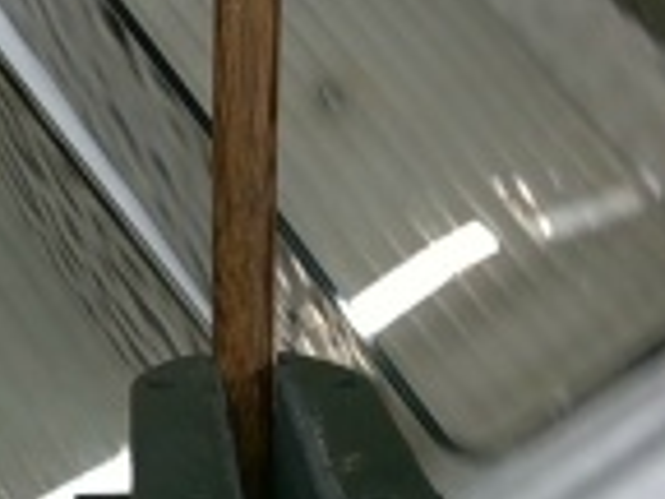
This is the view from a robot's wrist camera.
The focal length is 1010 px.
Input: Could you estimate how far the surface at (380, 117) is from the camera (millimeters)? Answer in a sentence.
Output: Its depth is about 346mm.
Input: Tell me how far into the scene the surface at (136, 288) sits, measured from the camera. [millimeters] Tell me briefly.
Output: Approximately 239mm.
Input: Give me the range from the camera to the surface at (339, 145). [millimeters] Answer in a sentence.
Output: I'd say 338mm.
